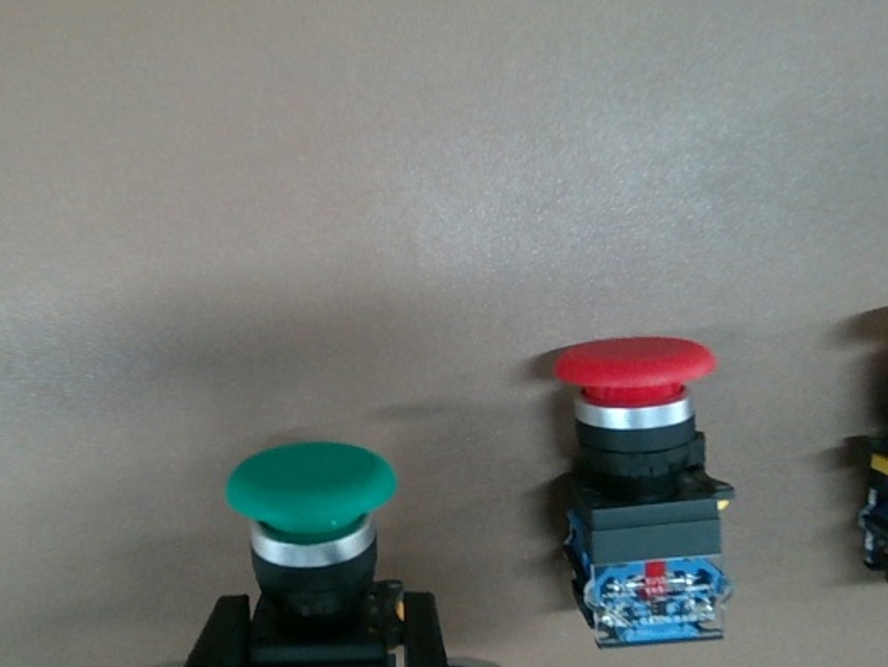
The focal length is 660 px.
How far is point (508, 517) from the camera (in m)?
0.192
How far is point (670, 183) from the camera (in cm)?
17.2
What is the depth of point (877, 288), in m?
0.172
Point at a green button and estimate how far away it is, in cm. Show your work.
Pixel: (308, 490)
Endpoints: (227, 491), (393, 491)
Apparent size = 393 - 227 = 166 px
Actual size ~ 3.5 cm
Distance = focal length * actual size / apparent size = 660 * 3.5 / 166 = 13.9 cm
